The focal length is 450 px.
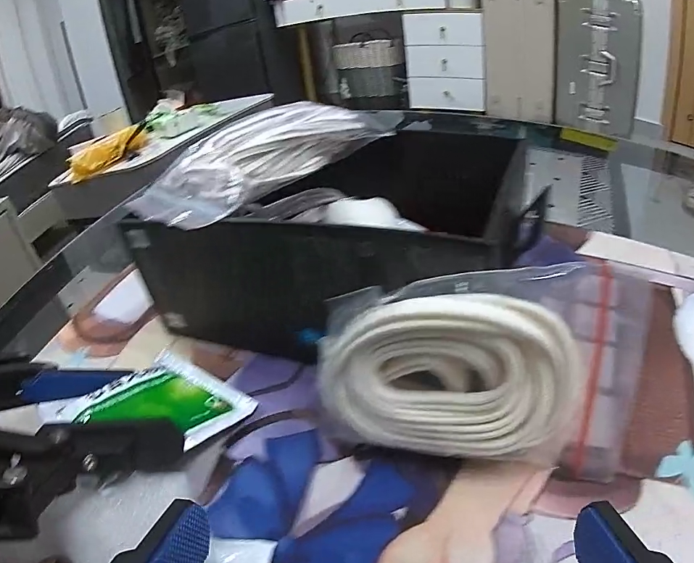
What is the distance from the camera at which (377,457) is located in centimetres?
15.6

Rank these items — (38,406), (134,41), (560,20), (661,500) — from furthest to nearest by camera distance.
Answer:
1. (134,41)
2. (560,20)
3. (38,406)
4. (661,500)

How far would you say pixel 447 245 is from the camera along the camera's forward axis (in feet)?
0.45

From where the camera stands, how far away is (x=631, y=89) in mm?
1411

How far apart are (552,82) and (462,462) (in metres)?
1.89

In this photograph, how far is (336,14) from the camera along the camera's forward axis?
1837 mm

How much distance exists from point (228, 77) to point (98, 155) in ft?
4.67

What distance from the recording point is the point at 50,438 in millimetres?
110

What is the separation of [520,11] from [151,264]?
185.7 centimetres

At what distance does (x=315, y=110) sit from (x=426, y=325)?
148mm

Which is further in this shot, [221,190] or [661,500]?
[221,190]

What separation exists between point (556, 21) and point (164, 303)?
186.0 centimetres

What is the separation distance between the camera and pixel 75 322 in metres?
0.28

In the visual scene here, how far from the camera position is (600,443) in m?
0.13

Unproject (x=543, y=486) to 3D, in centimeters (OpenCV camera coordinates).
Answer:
(7.0, 7.0, 13.4)

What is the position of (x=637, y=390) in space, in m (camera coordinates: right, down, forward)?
(0.127, 0.042, 0.160)

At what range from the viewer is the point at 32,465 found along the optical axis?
0.331 feet

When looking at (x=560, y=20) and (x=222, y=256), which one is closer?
(x=222, y=256)

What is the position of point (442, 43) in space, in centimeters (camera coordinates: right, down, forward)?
(37.7, -107.1, 173.4)

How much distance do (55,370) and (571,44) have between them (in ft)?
6.30

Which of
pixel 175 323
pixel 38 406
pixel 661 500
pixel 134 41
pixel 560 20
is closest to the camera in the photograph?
pixel 661 500

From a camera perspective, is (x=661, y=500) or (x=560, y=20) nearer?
(x=661, y=500)

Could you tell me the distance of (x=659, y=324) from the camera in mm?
191
